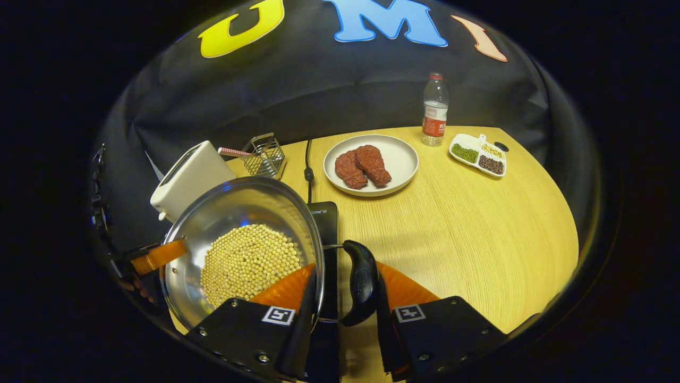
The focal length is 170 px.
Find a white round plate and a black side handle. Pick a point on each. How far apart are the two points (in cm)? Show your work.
White round plate: pixel (400, 157), depth ≈ 37.2 cm
Black side handle: pixel (364, 275), depth ≈ 10.7 cm
Offset across the image ≈ 20.5 cm
Depth offset = 37.2 - 10.7 = 26.5 cm
Distance = √(offset across the image² + depth offset²) = √(20.5² + 26.5²) = 33.5 cm
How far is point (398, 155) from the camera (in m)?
0.38
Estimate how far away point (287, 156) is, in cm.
46.6
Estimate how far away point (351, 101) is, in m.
0.43
